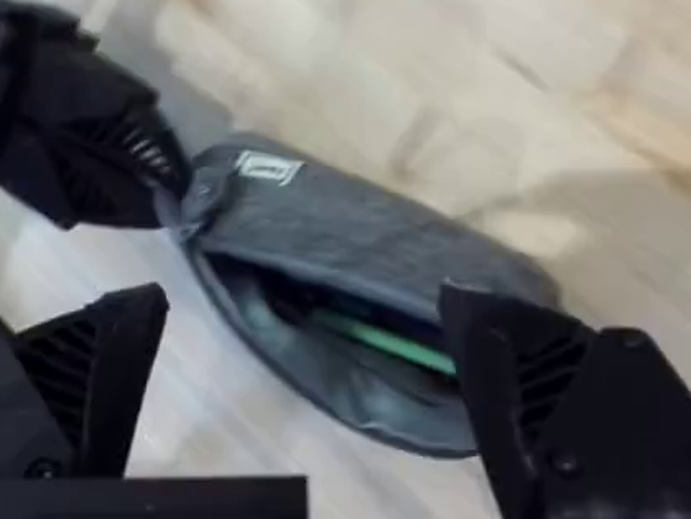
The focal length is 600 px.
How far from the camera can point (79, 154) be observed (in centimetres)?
30.8

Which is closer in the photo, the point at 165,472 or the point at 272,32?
the point at 272,32

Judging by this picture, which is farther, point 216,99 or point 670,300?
point 216,99

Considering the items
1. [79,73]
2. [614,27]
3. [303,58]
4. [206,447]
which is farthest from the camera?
[206,447]

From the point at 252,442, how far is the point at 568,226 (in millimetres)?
242

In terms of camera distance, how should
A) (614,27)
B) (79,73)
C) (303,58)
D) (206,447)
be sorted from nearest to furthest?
1. (79,73)
2. (614,27)
3. (303,58)
4. (206,447)

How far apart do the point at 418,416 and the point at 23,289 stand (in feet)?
1.06

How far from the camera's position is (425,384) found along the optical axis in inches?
13.04

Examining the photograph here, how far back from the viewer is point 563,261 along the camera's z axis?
13.25 inches

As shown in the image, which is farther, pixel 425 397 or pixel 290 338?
pixel 425 397

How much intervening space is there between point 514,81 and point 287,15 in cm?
14.1

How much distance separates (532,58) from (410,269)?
0.14 metres

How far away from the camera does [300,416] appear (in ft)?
1.29

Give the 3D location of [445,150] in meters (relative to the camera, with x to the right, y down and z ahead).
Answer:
(0.056, -0.062, 0.348)

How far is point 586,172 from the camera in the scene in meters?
0.33

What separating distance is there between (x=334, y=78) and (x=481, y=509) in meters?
0.27

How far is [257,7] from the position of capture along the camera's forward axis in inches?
14.58

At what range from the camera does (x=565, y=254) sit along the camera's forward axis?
0.34 meters

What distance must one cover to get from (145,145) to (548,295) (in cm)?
22.4

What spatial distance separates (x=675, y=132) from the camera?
0.32 m

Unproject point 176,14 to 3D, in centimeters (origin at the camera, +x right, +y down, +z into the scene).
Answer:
(-11.1, -16.1, 38.6)

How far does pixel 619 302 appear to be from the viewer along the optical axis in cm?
33.1

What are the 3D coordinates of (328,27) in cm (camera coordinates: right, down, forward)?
(-1.1, -13.9, 35.9)
